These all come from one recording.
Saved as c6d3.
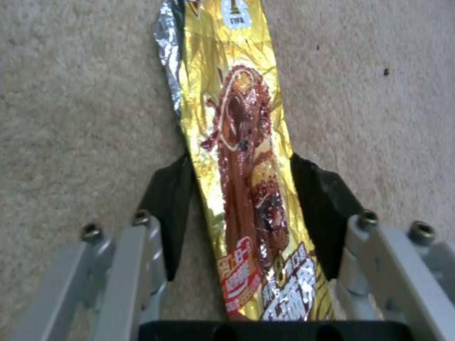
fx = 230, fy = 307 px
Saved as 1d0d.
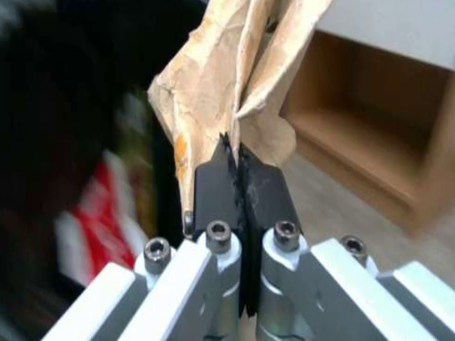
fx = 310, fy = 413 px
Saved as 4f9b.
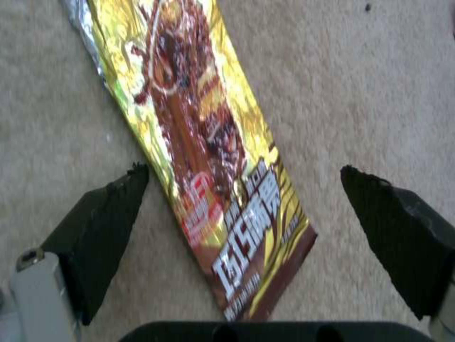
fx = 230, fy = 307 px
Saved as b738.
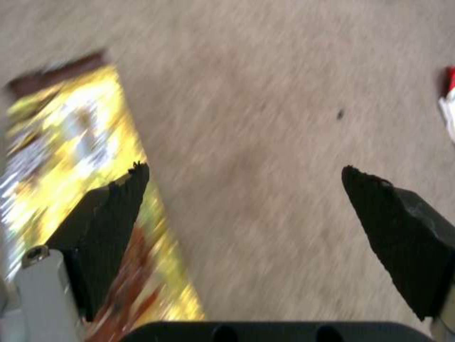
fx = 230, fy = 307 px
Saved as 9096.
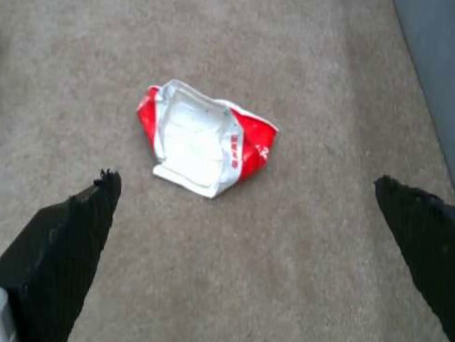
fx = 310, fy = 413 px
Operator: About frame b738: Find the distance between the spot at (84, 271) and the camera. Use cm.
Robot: About 6.9 cm.
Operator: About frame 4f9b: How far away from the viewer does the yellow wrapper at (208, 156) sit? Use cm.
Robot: About 12.1 cm from the camera.
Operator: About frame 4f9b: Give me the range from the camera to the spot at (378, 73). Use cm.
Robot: Around 24.0 cm.
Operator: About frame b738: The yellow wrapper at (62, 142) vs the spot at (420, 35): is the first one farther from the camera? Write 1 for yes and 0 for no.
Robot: 0
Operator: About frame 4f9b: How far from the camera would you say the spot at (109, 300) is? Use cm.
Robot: It's 9.9 cm away.
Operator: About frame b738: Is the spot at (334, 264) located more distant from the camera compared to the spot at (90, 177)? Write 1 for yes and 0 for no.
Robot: 1
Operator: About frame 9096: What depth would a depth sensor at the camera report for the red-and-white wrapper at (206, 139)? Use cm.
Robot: That's 31.9 cm.
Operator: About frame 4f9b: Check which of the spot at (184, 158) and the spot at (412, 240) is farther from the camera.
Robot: The spot at (184, 158) is deeper.
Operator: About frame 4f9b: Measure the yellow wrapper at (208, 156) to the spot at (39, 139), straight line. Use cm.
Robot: About 7.2 cm.
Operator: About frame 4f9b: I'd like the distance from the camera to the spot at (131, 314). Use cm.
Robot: Roughly 10.1 cm.
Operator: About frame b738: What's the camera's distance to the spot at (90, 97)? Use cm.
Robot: It's 12.9 cm away.
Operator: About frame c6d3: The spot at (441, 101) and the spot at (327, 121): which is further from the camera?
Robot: The more distant is the spot at (441, 101).
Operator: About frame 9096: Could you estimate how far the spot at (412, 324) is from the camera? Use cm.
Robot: 28.7 cm.
